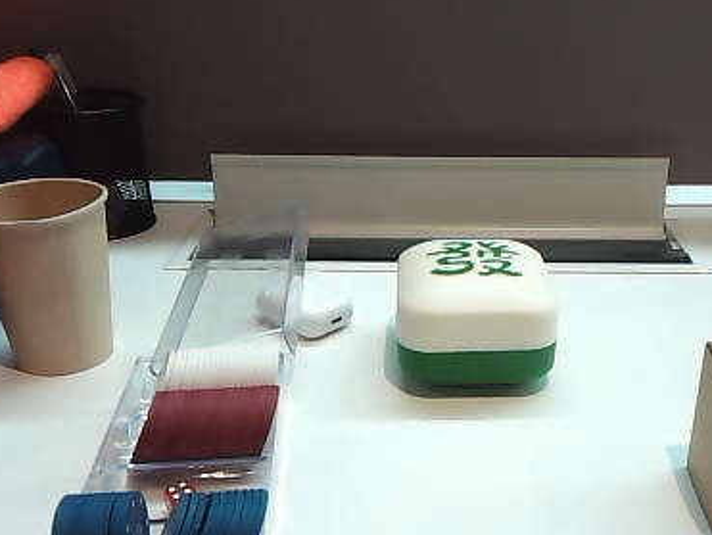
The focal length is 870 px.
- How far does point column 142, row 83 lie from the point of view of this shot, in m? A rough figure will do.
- about 0.74 m
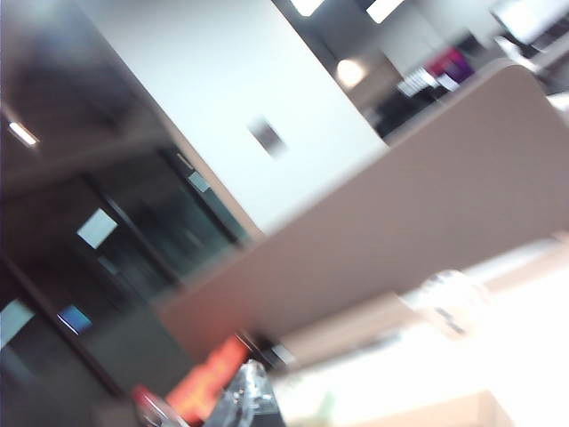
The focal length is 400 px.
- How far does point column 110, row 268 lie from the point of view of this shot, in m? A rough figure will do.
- about 3.71 m
